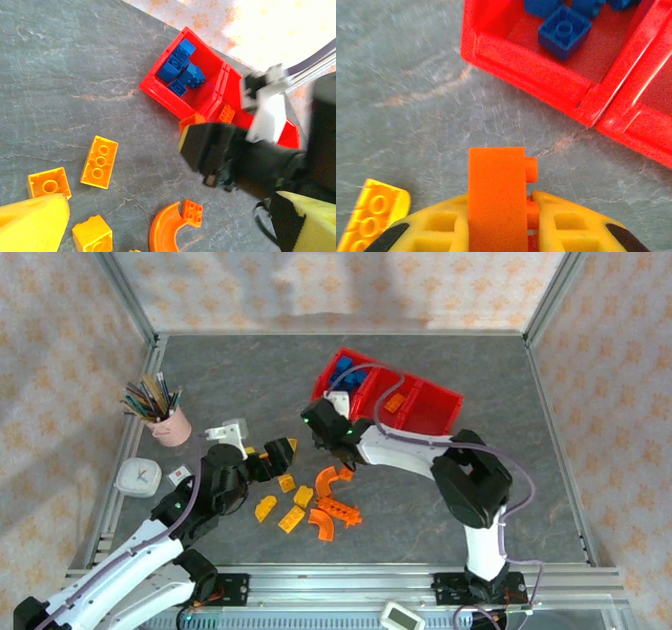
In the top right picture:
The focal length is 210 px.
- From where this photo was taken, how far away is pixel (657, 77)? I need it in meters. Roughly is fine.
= 0.17
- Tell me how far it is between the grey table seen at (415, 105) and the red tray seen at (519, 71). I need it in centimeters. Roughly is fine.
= 11
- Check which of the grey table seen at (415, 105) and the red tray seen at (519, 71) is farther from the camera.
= grey table
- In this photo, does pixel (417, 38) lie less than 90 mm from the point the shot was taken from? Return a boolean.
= False
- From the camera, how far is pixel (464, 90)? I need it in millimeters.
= 195
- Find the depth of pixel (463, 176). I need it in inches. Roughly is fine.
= 7
